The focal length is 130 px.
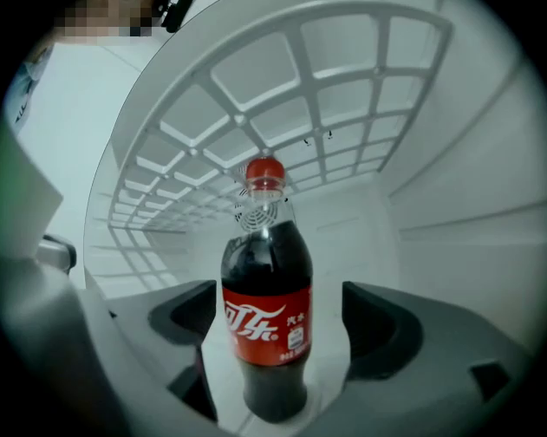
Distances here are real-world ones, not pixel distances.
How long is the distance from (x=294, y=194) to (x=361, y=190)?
91 mm

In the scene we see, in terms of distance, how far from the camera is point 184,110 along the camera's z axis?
0.141 meters

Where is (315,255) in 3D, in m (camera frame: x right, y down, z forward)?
(0.057, 0.050, 0.168)

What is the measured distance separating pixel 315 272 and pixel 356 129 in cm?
20.2

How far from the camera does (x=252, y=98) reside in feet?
0.498

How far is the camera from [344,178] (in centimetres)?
15.9

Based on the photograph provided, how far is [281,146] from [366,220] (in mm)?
140

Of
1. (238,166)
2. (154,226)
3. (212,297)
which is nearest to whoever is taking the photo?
(212,297)

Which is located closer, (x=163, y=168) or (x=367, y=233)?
(x=163, y=168)

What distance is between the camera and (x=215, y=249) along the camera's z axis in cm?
23.9

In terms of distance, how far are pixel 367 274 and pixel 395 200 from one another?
0.098 m

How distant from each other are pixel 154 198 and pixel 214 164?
0.220 meters

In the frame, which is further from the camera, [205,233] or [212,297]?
[205,233]

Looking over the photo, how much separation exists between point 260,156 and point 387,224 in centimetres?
16.6

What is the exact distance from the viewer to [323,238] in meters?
0.166

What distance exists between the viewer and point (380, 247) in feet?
0.443

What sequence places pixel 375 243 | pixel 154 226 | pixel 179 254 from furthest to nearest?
pixel 179 254 > pixel 154 226 > pixel 375 243

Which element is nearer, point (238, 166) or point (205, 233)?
point (238, 166)

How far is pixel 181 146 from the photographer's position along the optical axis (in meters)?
0.061

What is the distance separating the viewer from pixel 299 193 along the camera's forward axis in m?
0.182

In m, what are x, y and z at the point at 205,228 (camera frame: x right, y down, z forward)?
(-0.141, 0.021, 0.252)

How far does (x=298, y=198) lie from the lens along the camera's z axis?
18.4 centimetres

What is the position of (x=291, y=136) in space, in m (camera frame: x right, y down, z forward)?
(0.011, -0.050, 0.072)
